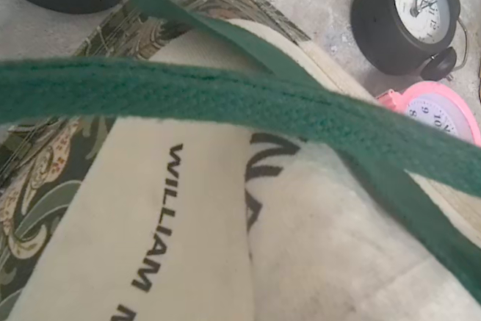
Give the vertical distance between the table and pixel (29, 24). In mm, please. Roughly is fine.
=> It's 0 mm up.
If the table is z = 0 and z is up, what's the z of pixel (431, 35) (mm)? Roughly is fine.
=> Its height is 33 mm.
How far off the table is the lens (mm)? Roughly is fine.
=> The camera is at 335 mm.
